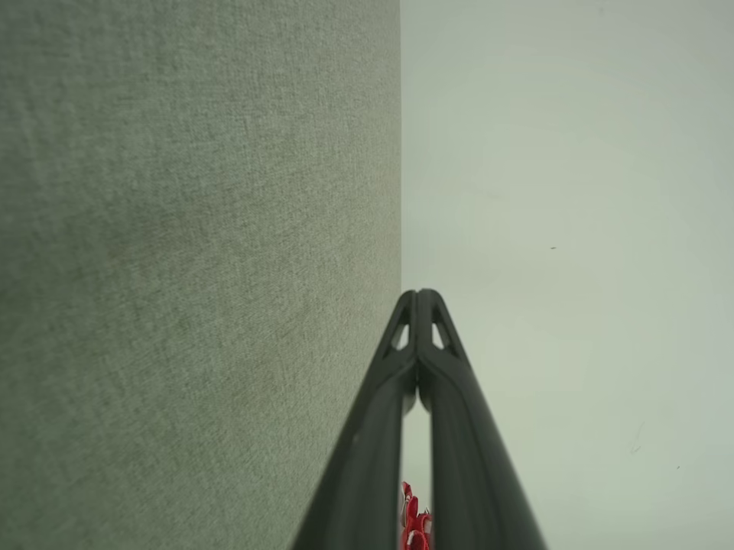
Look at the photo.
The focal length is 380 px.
the spot at pixel column 718, row 93 z-depth - 31 centimetres
estimated depth of the spot at pixel column 689, row 278 - 37 centimetres
camera-to-spot at pixel column 566, row 177 distance - 38 centimetres
straight-line distance the spot at pixel column 681, row 263 to the spot at pixel column 718, row 93 - 18 centimetres
